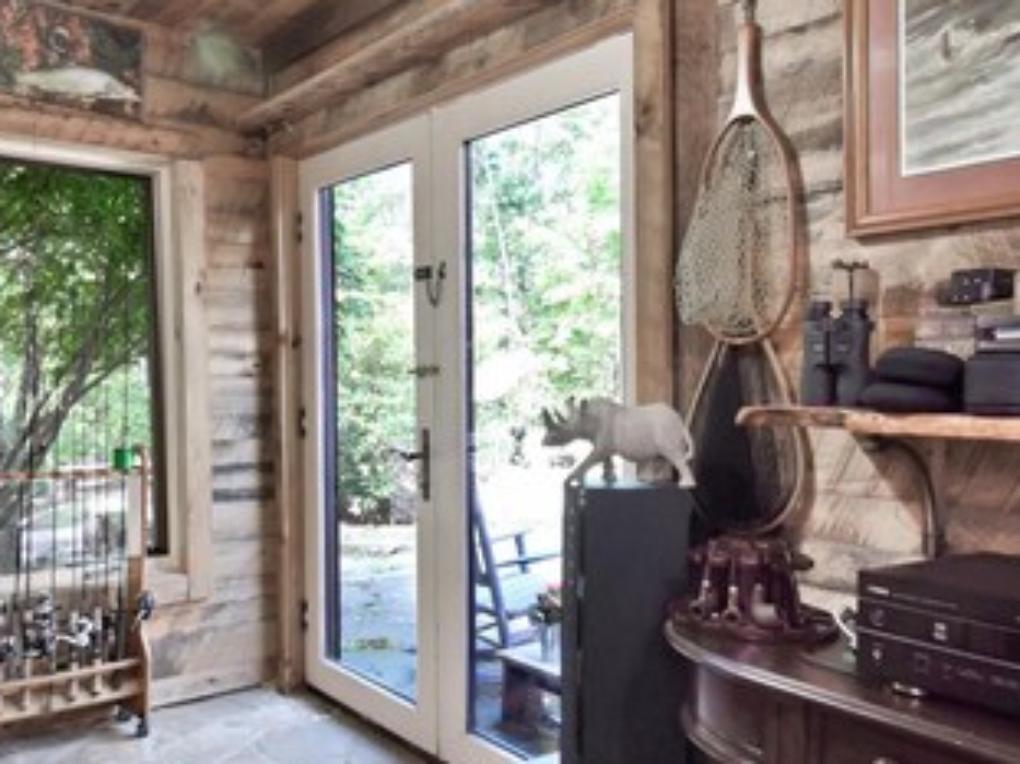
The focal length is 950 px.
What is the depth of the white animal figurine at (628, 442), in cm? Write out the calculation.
Edges: (542, 439), (693, 445)
Physical span ≈ 31.3 cm
Apparent span = √((693 − 542)² + (445 − 439)²) = 151 px
Depth = focal length × physical span ÷ apparent span = 950 × 31.3 ÷ 151 = 196.9 cm
